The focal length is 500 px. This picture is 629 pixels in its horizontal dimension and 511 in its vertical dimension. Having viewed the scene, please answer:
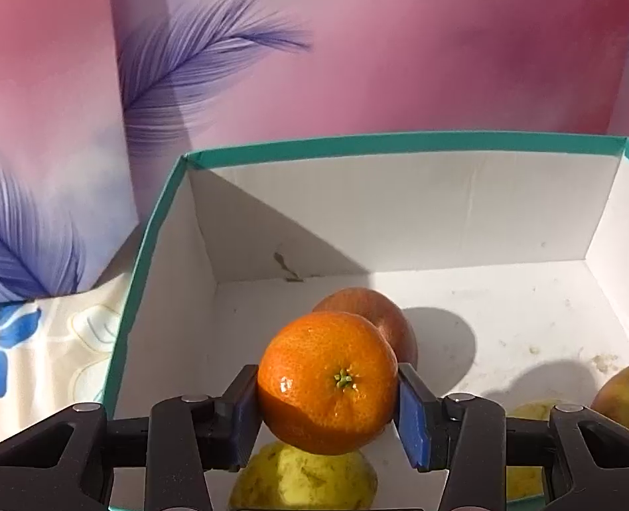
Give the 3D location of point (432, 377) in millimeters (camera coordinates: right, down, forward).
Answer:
(69, 71, 279)

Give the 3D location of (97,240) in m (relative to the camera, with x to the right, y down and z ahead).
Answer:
(-0.156, -0.011, 0.332)

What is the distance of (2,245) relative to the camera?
0.313 meters

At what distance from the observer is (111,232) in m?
0.333

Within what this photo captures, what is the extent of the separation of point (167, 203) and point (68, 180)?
11.1 cm

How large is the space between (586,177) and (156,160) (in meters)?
0.295

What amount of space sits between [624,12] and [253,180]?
12.28 inches

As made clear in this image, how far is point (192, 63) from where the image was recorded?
30.2 centimetres

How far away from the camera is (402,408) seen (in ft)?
0.392

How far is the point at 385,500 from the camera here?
22.6cm

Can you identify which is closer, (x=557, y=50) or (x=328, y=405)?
(x=328, y=405)

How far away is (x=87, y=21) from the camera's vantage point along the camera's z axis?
260 millimetres

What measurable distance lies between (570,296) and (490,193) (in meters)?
0.097

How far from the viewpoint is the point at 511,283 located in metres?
0.327

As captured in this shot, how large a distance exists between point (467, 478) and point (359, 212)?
0.807 ft

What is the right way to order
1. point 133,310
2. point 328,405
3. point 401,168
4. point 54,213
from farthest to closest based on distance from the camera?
point 54,213
point 401,168
point 133,310
point 328,405

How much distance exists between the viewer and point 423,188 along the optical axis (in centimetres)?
29.7

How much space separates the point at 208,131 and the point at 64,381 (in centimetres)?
19.5

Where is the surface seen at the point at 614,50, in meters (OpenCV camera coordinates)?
(0.237, -0.163, 0.318)

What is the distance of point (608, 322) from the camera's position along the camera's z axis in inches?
11.57

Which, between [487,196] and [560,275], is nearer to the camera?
[487,196]

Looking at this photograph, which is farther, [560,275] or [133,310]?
[560,275]

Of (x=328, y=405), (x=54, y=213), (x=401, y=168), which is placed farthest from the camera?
(x=54, y=213)
